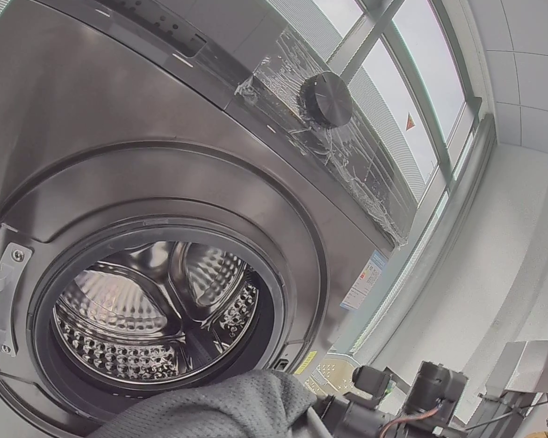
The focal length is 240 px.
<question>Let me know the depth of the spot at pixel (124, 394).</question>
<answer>Roughly 10.9 inches</answer>
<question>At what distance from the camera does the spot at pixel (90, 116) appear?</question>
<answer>Roughly 6.2 inches</answer>
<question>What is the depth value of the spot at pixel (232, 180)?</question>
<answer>Roughly 9.4 inches</answer>
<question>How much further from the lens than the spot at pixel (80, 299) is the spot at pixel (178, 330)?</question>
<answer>Roughly 6.2 inches</answer>
